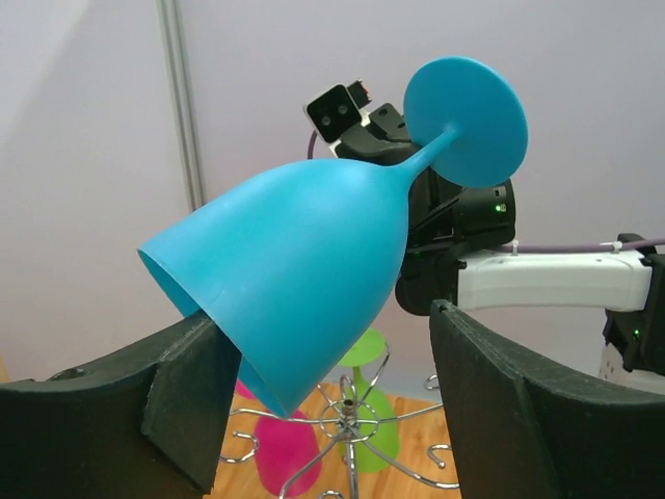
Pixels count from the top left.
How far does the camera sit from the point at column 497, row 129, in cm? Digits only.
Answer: 20.5
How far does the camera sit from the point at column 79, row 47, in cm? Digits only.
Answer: 73.2
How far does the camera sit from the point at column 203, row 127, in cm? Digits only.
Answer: 84.3
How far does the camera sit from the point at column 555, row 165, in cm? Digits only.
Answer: 67.4
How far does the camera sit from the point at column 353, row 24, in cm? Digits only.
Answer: 68.6
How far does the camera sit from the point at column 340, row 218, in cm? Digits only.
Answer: 14.1
